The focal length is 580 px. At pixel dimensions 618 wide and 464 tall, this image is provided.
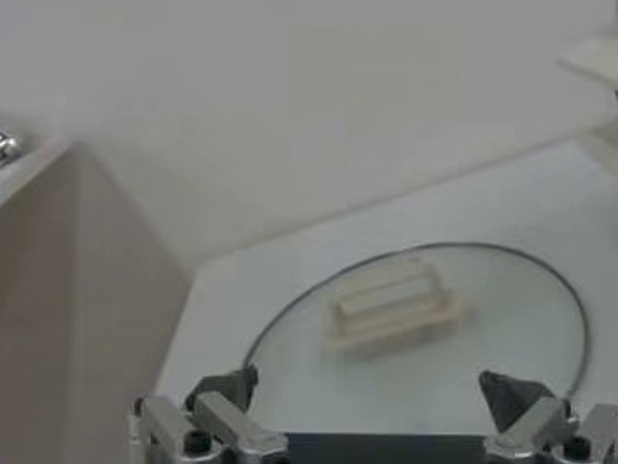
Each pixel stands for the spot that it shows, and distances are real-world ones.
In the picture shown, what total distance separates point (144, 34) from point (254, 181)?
7.86 inches

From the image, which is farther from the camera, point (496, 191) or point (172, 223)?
point (172, 223)

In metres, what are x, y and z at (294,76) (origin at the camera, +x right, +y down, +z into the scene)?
(-0.014, -0.172, 0.642)

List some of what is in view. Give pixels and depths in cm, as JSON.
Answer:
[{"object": "cover", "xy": [408, 326], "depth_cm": 43.1}]

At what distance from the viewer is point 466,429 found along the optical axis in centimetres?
36.5

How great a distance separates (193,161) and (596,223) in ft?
1.456

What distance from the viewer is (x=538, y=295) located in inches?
17.69

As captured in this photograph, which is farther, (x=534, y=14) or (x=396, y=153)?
(x=396, y=153)

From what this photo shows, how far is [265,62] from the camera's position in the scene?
63.6cm

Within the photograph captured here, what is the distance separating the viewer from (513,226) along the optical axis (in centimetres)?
54.8

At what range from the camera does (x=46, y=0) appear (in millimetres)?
612

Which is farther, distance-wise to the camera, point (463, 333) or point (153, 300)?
point (153, 300)

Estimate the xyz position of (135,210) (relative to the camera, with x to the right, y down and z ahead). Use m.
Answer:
(-0.210, -0.025, 0.720)

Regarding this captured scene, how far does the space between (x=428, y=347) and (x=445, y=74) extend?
335mm

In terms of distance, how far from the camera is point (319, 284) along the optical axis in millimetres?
583

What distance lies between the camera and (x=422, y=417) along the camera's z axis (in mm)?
386

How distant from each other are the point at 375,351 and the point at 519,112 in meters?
0.358

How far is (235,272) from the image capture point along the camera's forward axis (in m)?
0.685
